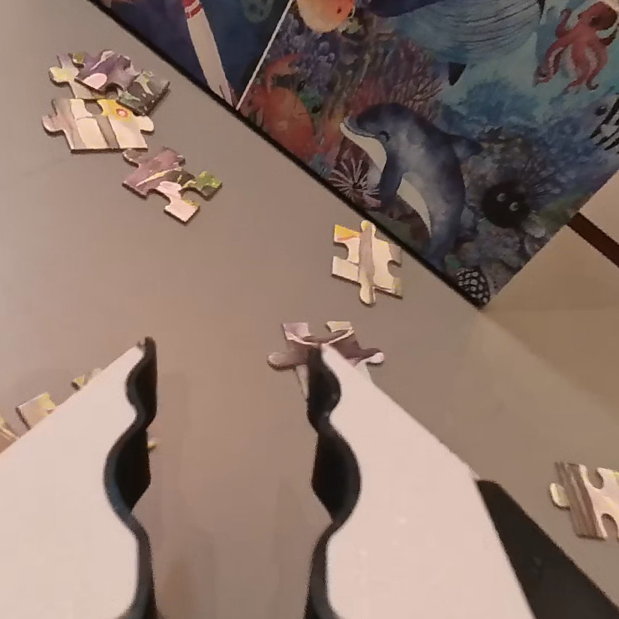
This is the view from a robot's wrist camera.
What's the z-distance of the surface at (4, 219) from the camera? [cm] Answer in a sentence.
Measured from the camera, the surface at (4, 219) is 21.9 cm away.

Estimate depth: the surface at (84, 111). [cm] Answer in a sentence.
The depth of the surface at (84, 111) is 27.0 cm.

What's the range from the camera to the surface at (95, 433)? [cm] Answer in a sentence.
The surface at (95, 433) is at a depth of 9.6 cm.

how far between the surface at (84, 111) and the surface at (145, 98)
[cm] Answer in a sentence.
distance from the surface at (84, 111) to the surface at (145, 98) is roughly 3.1 cm

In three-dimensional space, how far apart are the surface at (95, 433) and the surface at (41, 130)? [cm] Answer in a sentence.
The vector from the surface at (95, 433) to the surface at (41, 130) has a length of 20.0 cm.

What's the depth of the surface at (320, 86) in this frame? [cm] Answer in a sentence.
The surface at (320, 86) lies at roughly 29.3 cm from the camera.

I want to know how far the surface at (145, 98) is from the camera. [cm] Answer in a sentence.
The depth of the surface at (145, 98) is 28.9 cm.

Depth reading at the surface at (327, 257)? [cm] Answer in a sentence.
The range from the camera to the surface at (327, 257) is 27.6 cm.

